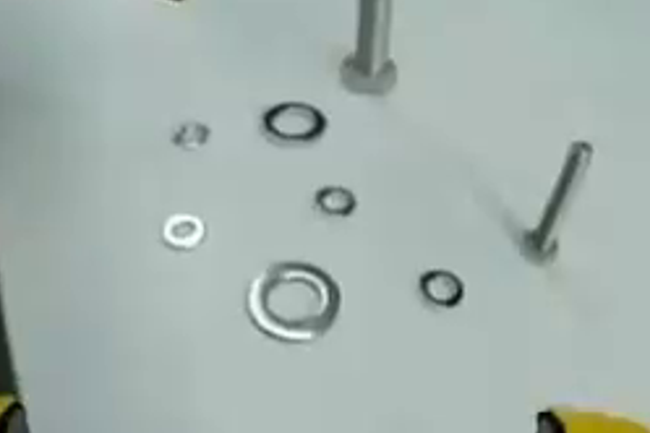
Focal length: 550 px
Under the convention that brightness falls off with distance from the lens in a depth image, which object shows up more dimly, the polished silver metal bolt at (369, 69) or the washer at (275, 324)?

The polished silver metal bolt

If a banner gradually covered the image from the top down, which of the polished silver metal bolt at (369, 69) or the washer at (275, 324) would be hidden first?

The polished silver metal bolt

